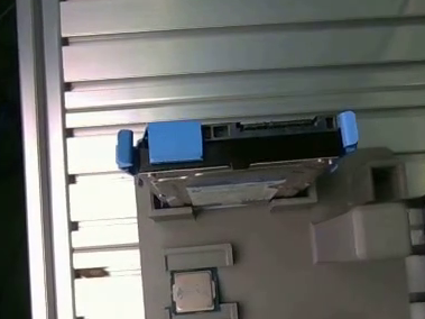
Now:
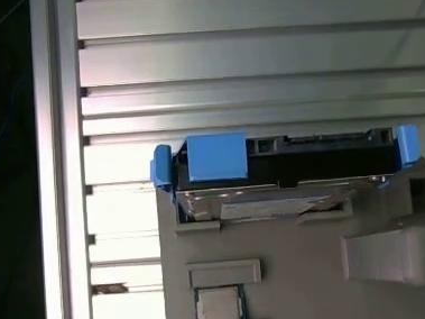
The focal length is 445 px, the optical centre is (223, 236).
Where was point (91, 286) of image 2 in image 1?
[73, 271]
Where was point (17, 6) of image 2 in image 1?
[13, 6]
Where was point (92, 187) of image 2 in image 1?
[75, 176]
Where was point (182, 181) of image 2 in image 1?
[143, 163]
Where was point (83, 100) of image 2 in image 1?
[66, 94]
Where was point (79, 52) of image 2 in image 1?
[62, 49]
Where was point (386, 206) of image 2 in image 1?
[352, 194]
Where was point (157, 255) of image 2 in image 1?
[136, 241]
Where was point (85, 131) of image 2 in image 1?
[68, 124]
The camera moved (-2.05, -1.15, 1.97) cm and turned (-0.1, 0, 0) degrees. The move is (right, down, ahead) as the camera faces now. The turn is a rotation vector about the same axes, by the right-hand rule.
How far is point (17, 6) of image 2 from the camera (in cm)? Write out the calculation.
Same point in image 1: (13, 6)
Lens distortion: small
Corrected for the turn = (13, 6) rotated by (0.1, 0, 0) degrees = (13, 5)
Shift in x = 13 - 17 = -4 px, too small to triangulate
Depth by eye ≈ 120.0 cm
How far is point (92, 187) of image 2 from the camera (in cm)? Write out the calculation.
Same point in image 1: (75, 176)
Lens distortion: small
Corrected for the turn = (75, 176) rotated by (0.1, 0, 0) degrees = (75, 175)
Shift in x = 75 - 92 = -17 px
Pixels from centre = 75 - 223 = -148 px
Depth = (focal length * move right - pixels from centre * move ahead) / shift = (445 * (-2.05) - (-148) * 1.97) / (-17) = (-912.25 - (-291.56)) / (-17) = -620.69 / (-17) = 36.5 cm
